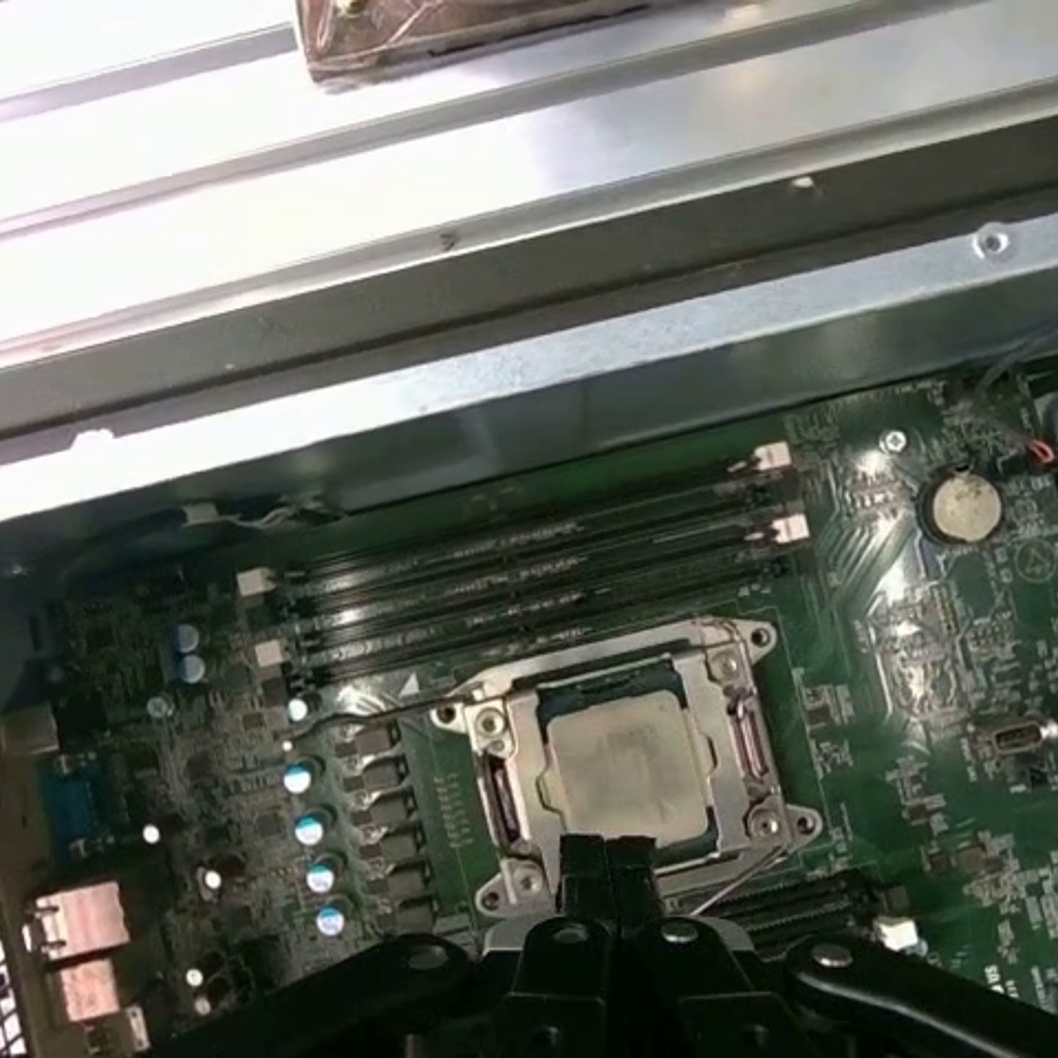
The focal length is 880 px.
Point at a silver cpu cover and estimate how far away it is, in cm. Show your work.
Pixel: (620, 737)
Endpoints: (486, 804), (767, 738)
Size in the image = √((767 − 486)² + (804 − 738)²) = 289 px
Real size ≈ 8.2 cm
Depth = focal length × real size / size in the image = 880 × 8.2 / 289 = 25.0 cm
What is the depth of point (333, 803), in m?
0.254
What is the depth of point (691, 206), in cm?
10.8
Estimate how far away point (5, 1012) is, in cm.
21.3
